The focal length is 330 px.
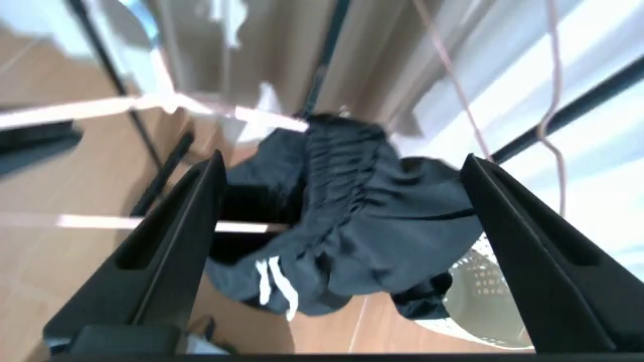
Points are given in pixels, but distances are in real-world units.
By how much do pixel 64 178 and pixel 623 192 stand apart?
1719 millimetres

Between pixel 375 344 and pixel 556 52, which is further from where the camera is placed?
pixel 375 344

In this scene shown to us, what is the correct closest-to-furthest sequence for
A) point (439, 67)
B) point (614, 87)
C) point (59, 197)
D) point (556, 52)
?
1. point (614, 87)
2. point (556, 52)
3. point (439, 67)
4. point (59, 197)

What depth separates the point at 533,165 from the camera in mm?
840

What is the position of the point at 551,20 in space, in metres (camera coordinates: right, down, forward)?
(0.381, -0.264, 0.529)

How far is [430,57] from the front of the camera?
68.7cm

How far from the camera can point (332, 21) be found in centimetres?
66.9

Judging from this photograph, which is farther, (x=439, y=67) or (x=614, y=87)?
(x=439, y=67)

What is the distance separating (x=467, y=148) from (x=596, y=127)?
0.29 metres

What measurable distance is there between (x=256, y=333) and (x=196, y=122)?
0.85 metres

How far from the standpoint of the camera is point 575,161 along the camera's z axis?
78.8 centimetres

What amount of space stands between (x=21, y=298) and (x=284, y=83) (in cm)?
104.9

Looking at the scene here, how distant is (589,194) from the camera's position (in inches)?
33.87

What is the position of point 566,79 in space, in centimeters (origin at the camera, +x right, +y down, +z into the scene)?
(48.5, -20.0, 63.5)

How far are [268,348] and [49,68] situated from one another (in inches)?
53.87

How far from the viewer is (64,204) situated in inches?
44.34

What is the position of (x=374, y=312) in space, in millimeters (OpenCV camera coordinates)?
(208, 499, 1232)

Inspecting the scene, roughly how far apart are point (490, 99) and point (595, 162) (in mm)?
319

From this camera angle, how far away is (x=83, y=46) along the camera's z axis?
121.6 centimetres

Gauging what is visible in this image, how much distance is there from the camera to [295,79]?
0.89 m

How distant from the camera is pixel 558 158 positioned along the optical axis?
2.593 ft

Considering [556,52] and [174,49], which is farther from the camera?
[174,49]

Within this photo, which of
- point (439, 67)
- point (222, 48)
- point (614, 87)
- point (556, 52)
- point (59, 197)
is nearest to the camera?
point (614, 87)
